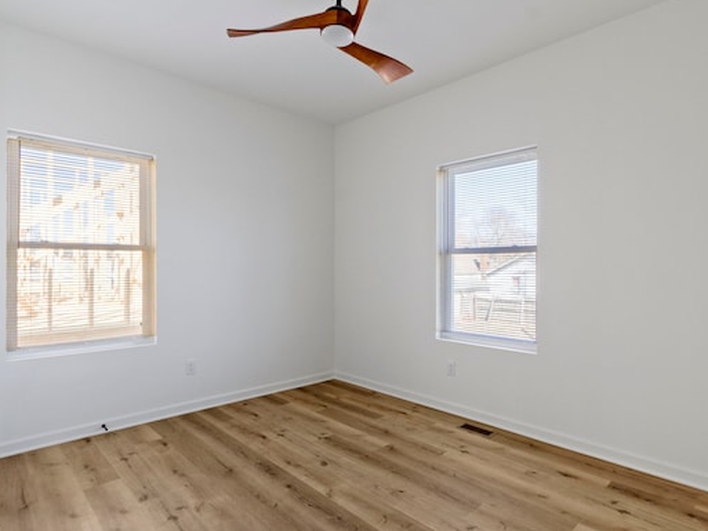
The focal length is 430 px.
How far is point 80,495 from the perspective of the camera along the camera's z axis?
2.45 meters

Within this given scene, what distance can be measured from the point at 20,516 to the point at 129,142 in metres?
2.52

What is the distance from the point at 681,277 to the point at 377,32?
8.05 ft

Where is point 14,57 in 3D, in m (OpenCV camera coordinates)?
(-2.23, -1.38, 3.01)

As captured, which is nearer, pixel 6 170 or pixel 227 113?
pixel 6 170

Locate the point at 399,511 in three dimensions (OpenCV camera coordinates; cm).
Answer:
(24, 126, 223)

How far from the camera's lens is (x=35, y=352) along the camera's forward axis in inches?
125

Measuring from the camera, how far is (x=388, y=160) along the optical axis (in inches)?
167

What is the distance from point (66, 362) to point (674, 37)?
449 centimetres

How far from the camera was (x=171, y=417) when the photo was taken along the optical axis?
3.66 m

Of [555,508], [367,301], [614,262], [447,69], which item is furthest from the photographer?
[367,301]

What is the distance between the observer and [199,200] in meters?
3.85

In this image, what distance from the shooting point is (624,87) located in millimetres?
2642

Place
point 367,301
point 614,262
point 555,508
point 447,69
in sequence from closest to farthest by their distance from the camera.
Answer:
point 555,508 < point 614,262 < point 447,69 < point 367,301

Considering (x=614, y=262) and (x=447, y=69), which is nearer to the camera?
(x=614, y=262)

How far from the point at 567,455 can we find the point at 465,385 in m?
0.94

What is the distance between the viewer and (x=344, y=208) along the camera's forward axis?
4.75m

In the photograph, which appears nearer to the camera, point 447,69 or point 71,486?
point 71,486

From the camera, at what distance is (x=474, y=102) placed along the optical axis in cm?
350

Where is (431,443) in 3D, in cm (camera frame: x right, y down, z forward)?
(55, 126, 305)

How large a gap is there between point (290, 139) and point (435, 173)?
5.23 feet

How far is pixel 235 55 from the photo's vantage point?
130 inches

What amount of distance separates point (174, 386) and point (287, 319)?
1206mm
